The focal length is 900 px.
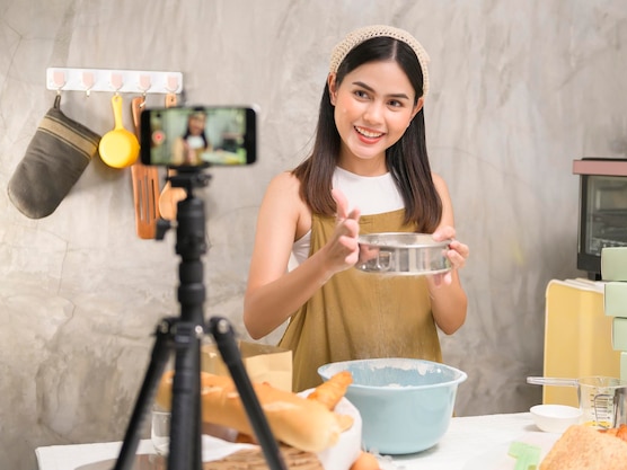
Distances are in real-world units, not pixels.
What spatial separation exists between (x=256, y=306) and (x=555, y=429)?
0.62 metres

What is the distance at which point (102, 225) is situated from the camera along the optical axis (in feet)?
9.28

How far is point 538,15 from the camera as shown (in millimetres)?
3249

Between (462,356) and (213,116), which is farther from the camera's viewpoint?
(462,356)

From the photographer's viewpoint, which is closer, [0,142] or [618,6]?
[0,142]

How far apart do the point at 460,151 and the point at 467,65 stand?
0.30m

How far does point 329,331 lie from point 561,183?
5.66ft

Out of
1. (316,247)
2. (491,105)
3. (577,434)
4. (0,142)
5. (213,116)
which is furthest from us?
(491,105)

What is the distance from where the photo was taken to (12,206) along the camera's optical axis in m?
2.75

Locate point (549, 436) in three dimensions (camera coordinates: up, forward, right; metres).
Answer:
(-0.35, 1.56, 0.41)

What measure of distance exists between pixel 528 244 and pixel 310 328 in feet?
5.30

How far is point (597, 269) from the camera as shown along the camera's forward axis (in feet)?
9.66

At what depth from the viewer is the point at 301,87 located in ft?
9.81

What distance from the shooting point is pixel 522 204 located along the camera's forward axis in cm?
330

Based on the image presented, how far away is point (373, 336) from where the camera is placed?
1.91 metres

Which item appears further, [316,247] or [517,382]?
[517,382]

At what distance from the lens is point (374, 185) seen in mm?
1995

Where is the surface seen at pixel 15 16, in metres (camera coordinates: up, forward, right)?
(0.65, 2.71, -0.89)

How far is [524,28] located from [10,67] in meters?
1.76

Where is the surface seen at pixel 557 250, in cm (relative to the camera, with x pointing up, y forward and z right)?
(-6, 336, 91)

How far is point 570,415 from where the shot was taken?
67.1 inches

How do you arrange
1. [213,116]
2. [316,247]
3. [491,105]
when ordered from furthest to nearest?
[491,105], [316,247], [213,116]

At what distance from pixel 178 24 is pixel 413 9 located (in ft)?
2.68
